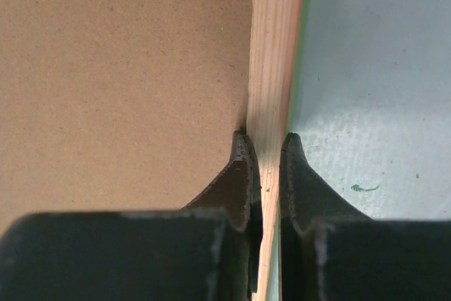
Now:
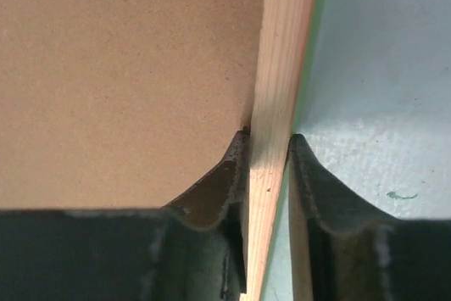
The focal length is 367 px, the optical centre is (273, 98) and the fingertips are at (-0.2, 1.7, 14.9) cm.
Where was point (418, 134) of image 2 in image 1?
[375, 127]
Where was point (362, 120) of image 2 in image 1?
[322, 117]
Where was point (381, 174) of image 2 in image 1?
[344, 168]
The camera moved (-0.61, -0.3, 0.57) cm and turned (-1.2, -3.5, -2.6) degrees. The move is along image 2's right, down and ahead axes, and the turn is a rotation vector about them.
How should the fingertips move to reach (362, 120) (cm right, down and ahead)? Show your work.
Match in image 1: (322, 117)
Lens distortion: small
With the camera's turn undone = (322, 117) rotated by (1.2, 3.5, 2.6) degrees = (344, 112)
Shift in x = 344 - 362 = -18 px
Pixels from centre = 344 - 273 = 71 px
Depth = (focal length * move right - pixels from centre * move ahead) / shift = (367 * (-0.61) - 71 * 0.57) / (-18) = (-223.87 - 40.47) / (-18) = -264.34 / (-18) = 14.7 cm
Right of the camera = (x - centre x) * depth / focal length = (362 - 273) * 14.7 / 367 = 3.6 cm
Down from the camera = (y - centre y) * depth / focal length = (120 - 98) * 14.7 / 367 = 0.9 cm
Offset = (right, down, depth) - fingertips = (3.6, 0.9, 14.7) - (-0.2, 1.7, 14.9) = (3.8, -0.8, -0.2) cm
Between the fingers? maybe
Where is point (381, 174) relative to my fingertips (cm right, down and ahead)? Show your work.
Match in image 1: (344, 168)
Lens distortion: small
With the camera's turn undone = (344, 168) rotated by (1.2, 3.5, 2.6) degrees = (364, 165)
Shift in x = 364 - 381 = -17 px
Pixels from centre = 364 - 273 = 91 px
Depth = (focal length * move right - pixels from centre * move ahead) / shift = (367 * (-0.61) - 91 * 0.57) / (-17) = (-223.87 - 51.87) / (-17) = -275.74 / (-17) = 16.2 cm
Right of the camera = (x - centre x) * depth / focal length = (381 - 273) * 16.2 / 367 = 4.8 cm
Down from the camera = (y - centre y) * depth / focal length = (174 - 98) * 16.2 / 367 = 3.4 cm
Offset = (right, down, depth) - fingertips = (4.8, 3.4, 16.2) - (-0.2, 1.7, 14.9) = (5.0, 1.7, 1.3) cm
Between the fingers? no
